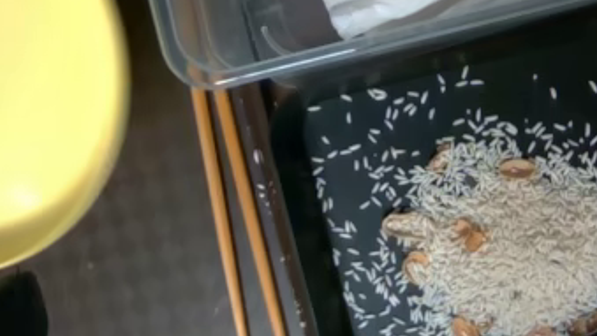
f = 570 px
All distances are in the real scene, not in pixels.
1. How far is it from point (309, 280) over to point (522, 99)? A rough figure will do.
146 mm
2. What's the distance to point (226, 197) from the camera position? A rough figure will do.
325 mm
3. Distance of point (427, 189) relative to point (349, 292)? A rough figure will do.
72 mm
